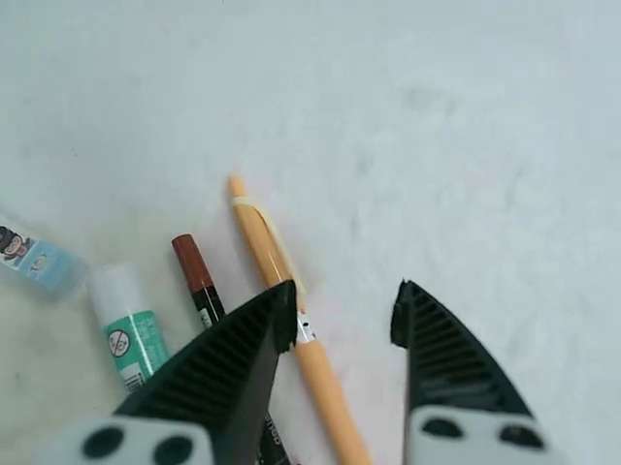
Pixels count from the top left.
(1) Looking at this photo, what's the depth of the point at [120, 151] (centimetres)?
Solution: The point at [120, 151] sits about 20.7 centimetres away.
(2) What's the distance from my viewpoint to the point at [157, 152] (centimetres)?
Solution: Around 20.8 centimetres.
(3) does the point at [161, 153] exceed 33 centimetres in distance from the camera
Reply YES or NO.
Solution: NO
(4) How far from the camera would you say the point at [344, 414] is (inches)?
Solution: 6.9 inches from the camera.
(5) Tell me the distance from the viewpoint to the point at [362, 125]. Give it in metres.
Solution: 0.214 metres from the camera.
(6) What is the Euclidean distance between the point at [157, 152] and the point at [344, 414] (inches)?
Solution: 5.7 inches or so.
